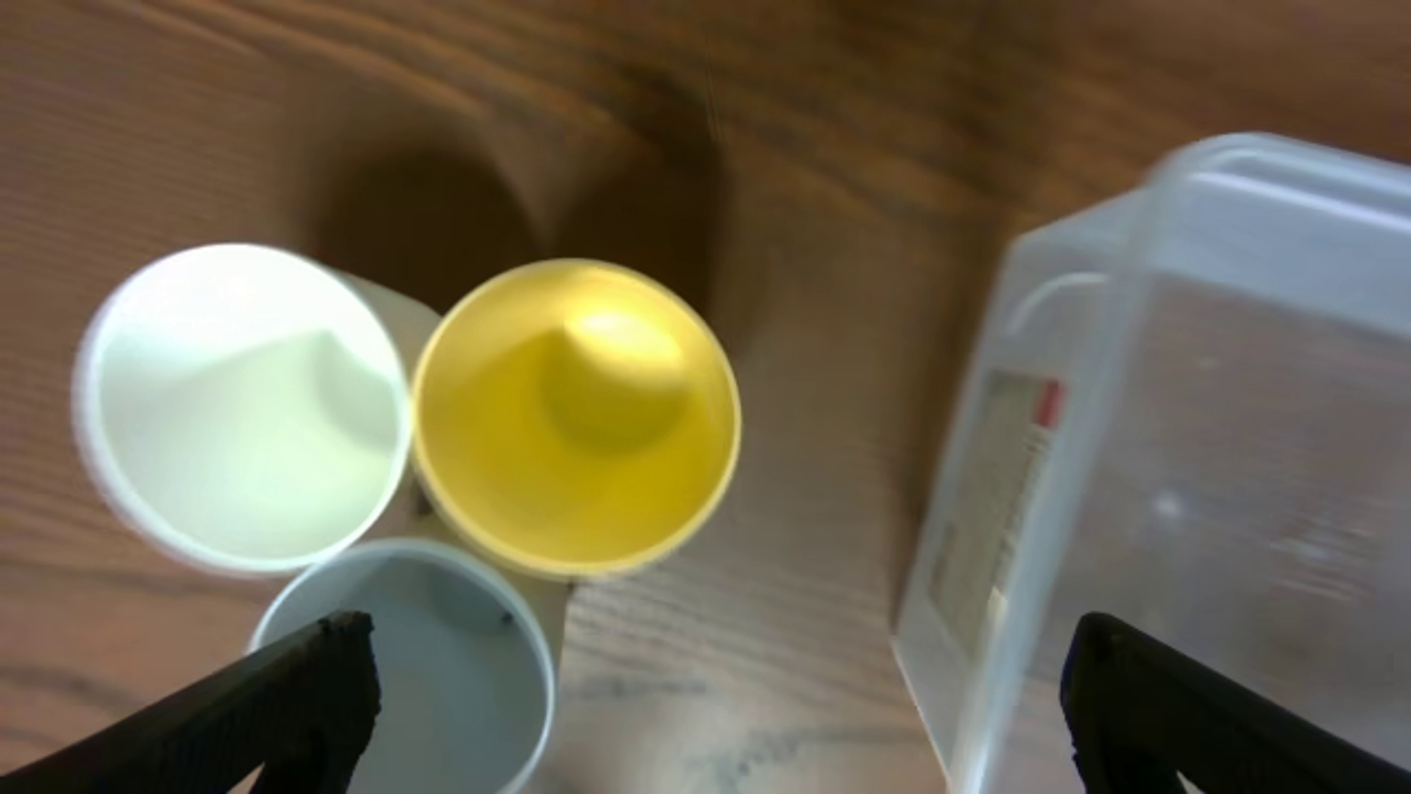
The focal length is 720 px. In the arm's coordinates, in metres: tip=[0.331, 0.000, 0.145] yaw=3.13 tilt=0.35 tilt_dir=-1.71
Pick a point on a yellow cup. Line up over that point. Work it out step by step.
Yellow cup: pixel (576, 398)
Going straight down, the gripper lands at: (693, 508)
Error right in the picture ≈ -0.039 m
Error up in the picture ≈ 0.020 m
Picture right, in the arm's axes = (cos(yaw), sin(yaw)) = (cos(3.13), sin(3.13)) = (-1.000, 0.012)
Picture up, in the arm's axes = (-sin(yaw), cos(yaw)) = (-0.012, -1.000)
Move = error right · picture right + error up · picture up = -0.039 · (-1.000, 0.012) + 0.020 · (-0.012, -1.000) = (0.039, -0.020) m
New position = tip + move = (0.331, 0.000) + (0.039, -0.020) = (0.370, -0.020) m
Distance to move = √(0.039² + (-0.020)²) = 0.044 m
Lined up already (within 0.02 m)? 0.044 ≥ 0.02, so no
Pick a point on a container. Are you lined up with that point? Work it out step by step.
Container: pixel (1173, 481)
Going straight down, the gripper lands at: (693, 508)
Error right in the picture ≈ 0.176 m
Error up in the picture ≈ -0.011 m, after correcting for the viewing angle (in raw pixels, the point is above the landing spot)
Picture right, in the arm's axes = (cos(yaw), sin(yaw)) = (cos(3.13), sin(3.13)) = (-1.000, 0.012)
Picture up, in the arm's axes = (-sin(yaw), cos(yaw)) = (-0.012, -1.000)
Move = error right · picture right + error up · picture up = 0.176 · (-1.000, 0.012) + (-0.011) · (-0.012, -1.000) = (-0.176, 0.013) m
New position = tip + move = (0.331, 0.000) + (-0.176, 0.013) = (0.155, 0.013) m
Distance to move = √((-0.176)² + 0.013²) = 0.176 m
Lined up (within 0.02 m)? 0.176 ≥ 0.02, so no
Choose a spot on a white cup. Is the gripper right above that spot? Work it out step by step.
White cup: pixel (248, 353)
Going straight down, the gripper lands at: (693, 508)
Error right in the picture ≈ -0.122 m
Error up in the picture ≈ 0.036 m
Picture right, in the arm's axes = (cos(yaw), sin(yaw)) = (cos(3.13), sin(3.13)) = (-1.000, 0.012)
Picture up, in the arm's axes = (-sin(yaw), cos(yaw)) = (-0.012, -1.000)
Move = error right · picture right + error up · picture up = -0.122 · (-1.000, 0.012) + 0.036 · (-0.012, -1.000) = (0.122, -0.037) m
New position = tip + move = (0.331, 0.000) + (0.122, -0.037) = (0.453, -0.037) m
Distance to move = √(0.122² + (-0.037)²) = 0.127 m
Lined up (within 0.02 m)? 0.127 ≥ 0.02, so no
